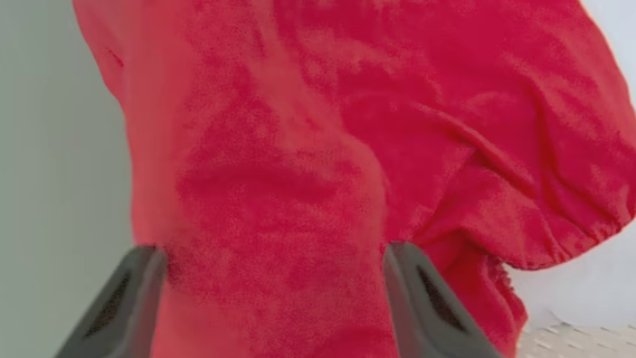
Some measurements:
point-to-point distance the surface at column 91, row 276–the surface at column 37, row 265:
2.8 cm
camera-to-surface at column 35, row 314 distance:
25.4 cm
the surface at column 465, row 150-the surface at column 91, row 276 closer to camera:
the surface at column 465, row 150
